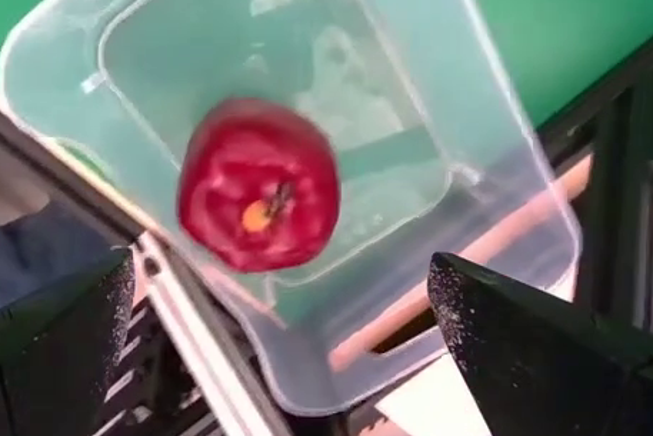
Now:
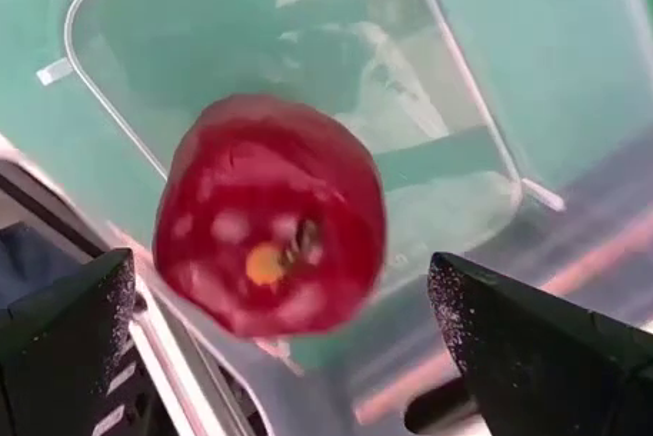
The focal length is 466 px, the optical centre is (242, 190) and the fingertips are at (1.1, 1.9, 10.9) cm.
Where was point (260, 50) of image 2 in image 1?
[243, 55]
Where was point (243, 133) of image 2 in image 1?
[240, 126]
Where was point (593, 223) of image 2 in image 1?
[504, 195]
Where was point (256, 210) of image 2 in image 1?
[250, 178]
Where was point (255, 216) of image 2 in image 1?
[249, 183]
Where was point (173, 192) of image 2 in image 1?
[191, 168]
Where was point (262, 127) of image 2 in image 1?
[253, 122]
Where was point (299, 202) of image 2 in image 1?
[279, 173]
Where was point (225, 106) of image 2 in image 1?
[226, 107]
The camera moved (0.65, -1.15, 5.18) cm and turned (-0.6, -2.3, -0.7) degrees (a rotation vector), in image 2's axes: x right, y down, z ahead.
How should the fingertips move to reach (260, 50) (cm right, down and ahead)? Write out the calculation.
Same point in image 1: (243, 55)
Lens distortion: small
Corrected for the turn = (243, 55) rotated by (0.6, 2.3, 0.7) degrees = (263, 50)
Parallax in x = 263 - 260 = 3 px, too small to triangulate
Depth ≈ 17.1 cm
Right of the camera = (x - centre x) × depth / focal length = (260 - 242) × 17.1 / 466 = 0.7 cm
Down from the camera = (y - centre y) × depth / focal length = (50 - 190) × 17.1 / 466 = -5.1 cm
Offset = (right, down, depth) - fingertips = (0.7, -5.1, 17.1) - (1.1, 1.9, 10.9) = (-0.4, -7.0, 6.2) cm
Would the fingertips close on that exact spot? no
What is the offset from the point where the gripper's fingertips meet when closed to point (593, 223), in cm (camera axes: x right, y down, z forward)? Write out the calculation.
Same point in image 1: (504, 195)
Lens distortion: small
Corrected for the turn = (504, 195) rotated by (0.6, 2.3, 0.7) degrees = (529, 194)
Parallax in x = 529 - 593 = -64 px
Pixels from centre = 529 - 242 = 287 px
Depth = (focal length × move right - pixels from centre × move ahead) / parallax = (466 × 0.65 - 287 × 5.18) / (-64) = (302.9 - 1486.66) / (-64) = -1183.76 / (-64) = 18.5 cm
Right of the camera ≈ 14.1 cm
Down from the camera ≈ 1.3 cm
Offset = (right, down, depth) - fingertips = (14.1, 1.3, 18.5) - (1.1, 1.9, 10.9) = (13.0, -0.6, 7.6) cm
Would the fingertips close on that exact spot? no
